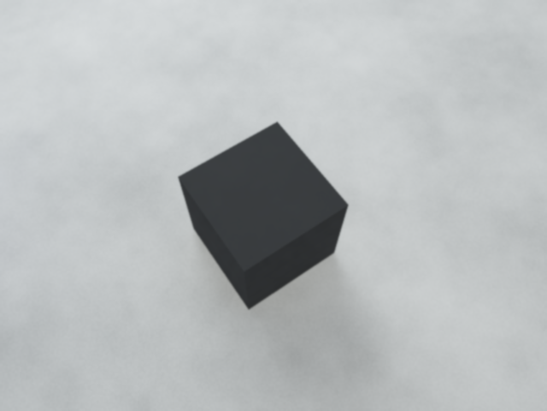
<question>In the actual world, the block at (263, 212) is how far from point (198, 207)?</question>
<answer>About 2.5 centimeters.</answer>
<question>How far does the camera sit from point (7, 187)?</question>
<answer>About 25.1 centimeters.</answer>
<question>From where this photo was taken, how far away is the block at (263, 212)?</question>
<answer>About 19.3 centimeters.</answer>
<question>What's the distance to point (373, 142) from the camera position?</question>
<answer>About 26.5 centimeters.</answer>
